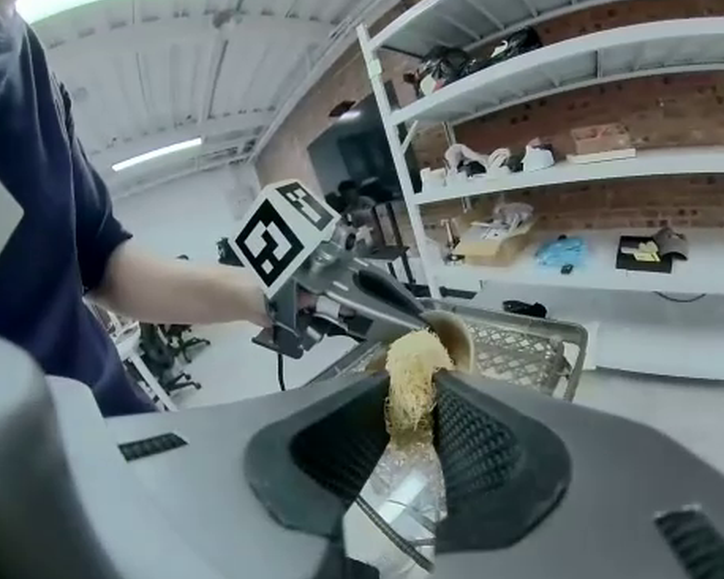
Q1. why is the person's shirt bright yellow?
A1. it isn't, it's dark blue

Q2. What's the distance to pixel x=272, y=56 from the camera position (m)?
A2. Around 1.82 metres

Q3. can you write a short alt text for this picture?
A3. A gripper holds a tan, stringy object while a person in a dark top works a second gripper near white shelves.

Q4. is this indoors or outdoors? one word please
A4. indoors

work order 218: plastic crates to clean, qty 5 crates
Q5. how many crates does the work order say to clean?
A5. 5 crates

